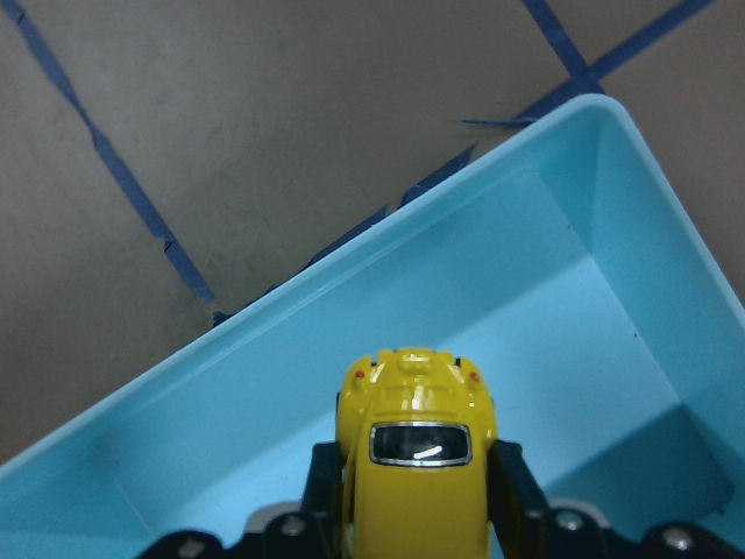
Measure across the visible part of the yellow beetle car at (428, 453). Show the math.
Real size ~ 4.0 cm
Endpoints: (341, 453), (487, 453)
Apparent size = 487 - 341 = 146 px
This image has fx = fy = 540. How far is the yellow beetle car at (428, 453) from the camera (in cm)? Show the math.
Depth = focal length * real size / apparent size = 540 * 4.0 / 146 = 14.8 cm
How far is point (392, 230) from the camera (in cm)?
20.7
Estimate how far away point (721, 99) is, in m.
0.280
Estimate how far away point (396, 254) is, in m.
0.292
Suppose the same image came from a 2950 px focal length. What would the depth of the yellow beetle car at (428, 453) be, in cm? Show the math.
Depth = focal length * real size / apparent size = 2950 * 4.0 / 146 = 80.8 cm
